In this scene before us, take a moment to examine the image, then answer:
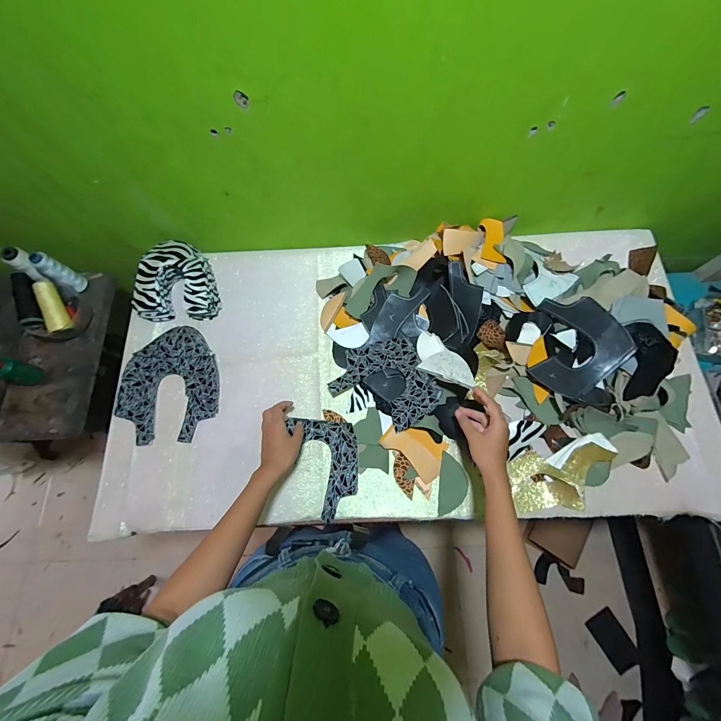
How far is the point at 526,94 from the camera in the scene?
484 millimetres

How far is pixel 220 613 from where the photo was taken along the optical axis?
0.796 ft

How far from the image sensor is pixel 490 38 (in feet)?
1.38

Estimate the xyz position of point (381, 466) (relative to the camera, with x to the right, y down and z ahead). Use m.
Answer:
(0.041, 0.205, 0.640)

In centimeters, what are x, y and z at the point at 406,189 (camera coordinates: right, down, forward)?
(9.0, -33.6, 65.0)

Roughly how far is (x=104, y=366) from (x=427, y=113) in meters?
1.21

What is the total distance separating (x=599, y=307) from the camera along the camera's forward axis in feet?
2.02

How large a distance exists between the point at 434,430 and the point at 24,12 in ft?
2.61

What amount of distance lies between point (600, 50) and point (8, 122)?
0.86 m

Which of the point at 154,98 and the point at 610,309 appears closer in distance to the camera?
the point at 154,98

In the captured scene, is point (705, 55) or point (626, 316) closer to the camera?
point (705, 55)

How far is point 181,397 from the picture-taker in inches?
26.73

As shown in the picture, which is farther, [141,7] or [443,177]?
[443,177]

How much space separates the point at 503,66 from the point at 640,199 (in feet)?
1.48

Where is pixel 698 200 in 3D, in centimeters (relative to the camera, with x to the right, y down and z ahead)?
(69.8, -33.0, 68.2)

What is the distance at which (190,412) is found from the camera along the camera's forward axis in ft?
2.21

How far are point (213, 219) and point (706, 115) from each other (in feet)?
2.92

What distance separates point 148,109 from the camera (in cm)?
49.3

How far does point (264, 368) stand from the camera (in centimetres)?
71.0

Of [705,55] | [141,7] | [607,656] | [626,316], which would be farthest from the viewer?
[607,656]

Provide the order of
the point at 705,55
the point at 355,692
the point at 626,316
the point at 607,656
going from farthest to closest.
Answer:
the point at 607,656
the point at 626,316
the point at 705,55
the point at 355,692

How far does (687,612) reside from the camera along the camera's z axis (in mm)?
920

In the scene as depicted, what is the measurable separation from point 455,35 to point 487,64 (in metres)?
0.06
